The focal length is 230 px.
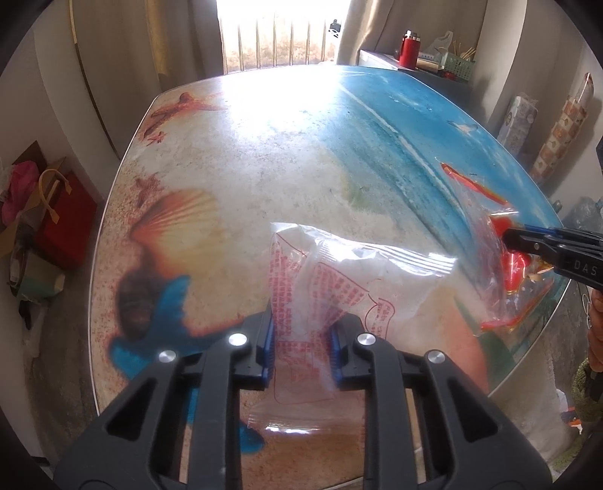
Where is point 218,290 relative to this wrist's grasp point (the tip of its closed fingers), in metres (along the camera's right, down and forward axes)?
(-0.052, -0.004, 0.004)

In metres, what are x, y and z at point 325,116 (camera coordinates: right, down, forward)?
(0.026, -0.151, 0.253)

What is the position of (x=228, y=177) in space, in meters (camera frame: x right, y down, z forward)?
(-0.065, -0.054, 0.188)

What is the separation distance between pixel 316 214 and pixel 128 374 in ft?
0.574

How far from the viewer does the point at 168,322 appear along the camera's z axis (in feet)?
0.395

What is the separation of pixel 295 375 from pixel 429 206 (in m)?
0.168

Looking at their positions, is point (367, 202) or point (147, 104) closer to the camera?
point (367, 202)

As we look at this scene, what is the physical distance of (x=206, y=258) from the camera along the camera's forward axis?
146 mm

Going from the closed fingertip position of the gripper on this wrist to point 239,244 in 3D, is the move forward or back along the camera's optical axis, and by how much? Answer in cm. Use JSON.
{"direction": "forward", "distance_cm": 2.2}

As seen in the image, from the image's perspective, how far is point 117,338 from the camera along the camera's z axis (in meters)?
0.109

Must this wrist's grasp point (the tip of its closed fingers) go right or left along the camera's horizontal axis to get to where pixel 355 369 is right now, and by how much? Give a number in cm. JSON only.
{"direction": "right", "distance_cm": 1.8}

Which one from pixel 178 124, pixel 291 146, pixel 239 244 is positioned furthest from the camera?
pixel 178 124

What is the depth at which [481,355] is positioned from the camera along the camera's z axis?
0.112 metres

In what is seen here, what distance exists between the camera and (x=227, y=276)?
14.0 centimetres

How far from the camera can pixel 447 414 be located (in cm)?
4.0

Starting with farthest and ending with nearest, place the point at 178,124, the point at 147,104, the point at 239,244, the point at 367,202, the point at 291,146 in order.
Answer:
the point at 147,104 → the point at 178,124 → the point at 291,146 → the point at 367,202 → the point at 239,244

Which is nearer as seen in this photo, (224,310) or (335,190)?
(224,310)

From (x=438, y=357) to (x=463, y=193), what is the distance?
19.8 cm

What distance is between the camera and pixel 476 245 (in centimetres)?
16.0

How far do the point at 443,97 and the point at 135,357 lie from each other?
62.6 cm

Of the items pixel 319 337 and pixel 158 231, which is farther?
pixel 158 231

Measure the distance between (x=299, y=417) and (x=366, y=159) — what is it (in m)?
0.213

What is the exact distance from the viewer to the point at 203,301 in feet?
0.425

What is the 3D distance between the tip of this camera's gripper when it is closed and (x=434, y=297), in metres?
0.090

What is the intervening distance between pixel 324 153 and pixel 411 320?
16.3cm

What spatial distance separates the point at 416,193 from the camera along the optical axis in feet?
0.614

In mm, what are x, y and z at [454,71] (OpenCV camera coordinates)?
(794, -887, 770)
